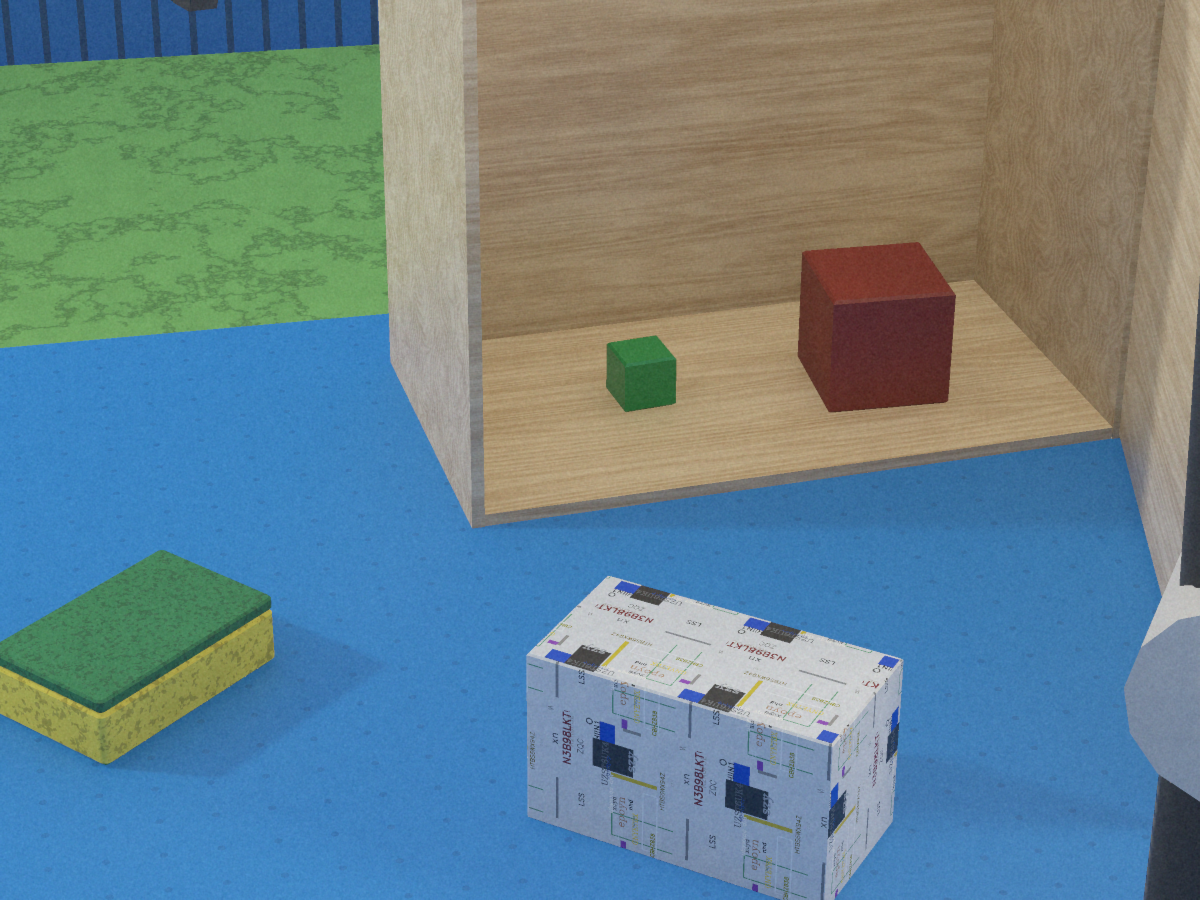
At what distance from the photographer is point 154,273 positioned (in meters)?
3.467

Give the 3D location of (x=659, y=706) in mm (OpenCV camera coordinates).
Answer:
(22, 94, 1037)

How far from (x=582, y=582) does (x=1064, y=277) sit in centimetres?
31.5

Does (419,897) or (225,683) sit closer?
(419,897)

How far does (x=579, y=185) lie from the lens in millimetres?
1416

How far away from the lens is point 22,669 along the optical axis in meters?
1.129

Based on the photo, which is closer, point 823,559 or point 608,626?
point 608,626

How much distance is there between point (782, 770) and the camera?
1021 millimetres

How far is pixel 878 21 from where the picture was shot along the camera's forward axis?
1.420 metres

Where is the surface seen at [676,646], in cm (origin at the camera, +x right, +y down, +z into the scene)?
(2.9, 7.4, 106.2)

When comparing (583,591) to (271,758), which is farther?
(583,591)

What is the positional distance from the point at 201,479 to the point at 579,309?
0.762 ft

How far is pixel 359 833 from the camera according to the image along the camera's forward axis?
42.69 inches

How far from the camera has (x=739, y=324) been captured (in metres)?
1.460

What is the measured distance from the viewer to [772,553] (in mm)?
1270

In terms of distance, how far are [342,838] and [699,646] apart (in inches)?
6.17

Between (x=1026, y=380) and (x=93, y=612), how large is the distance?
0.497 m
